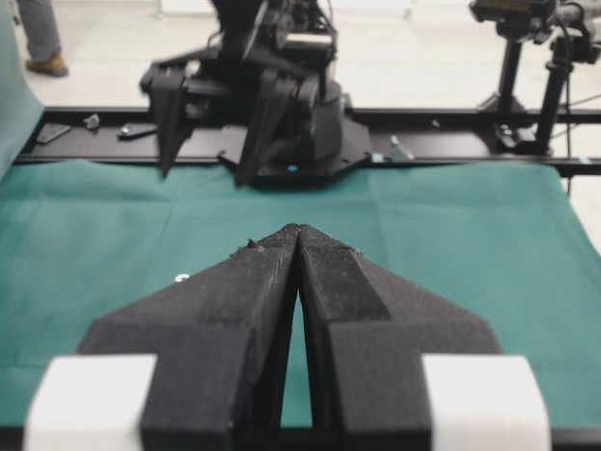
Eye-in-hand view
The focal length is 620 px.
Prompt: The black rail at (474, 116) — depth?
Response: Approx. 80.6 centimetres.

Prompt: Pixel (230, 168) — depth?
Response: Approx. 67.0 centimetres.

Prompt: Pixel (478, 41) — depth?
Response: Approx. 319.1 centimetres.

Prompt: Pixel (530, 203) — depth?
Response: Approx. 64.1 centimetres.

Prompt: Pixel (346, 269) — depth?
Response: Approx. 8.4 centimetres.

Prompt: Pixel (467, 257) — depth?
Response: Approx. 56.3 centimetres.

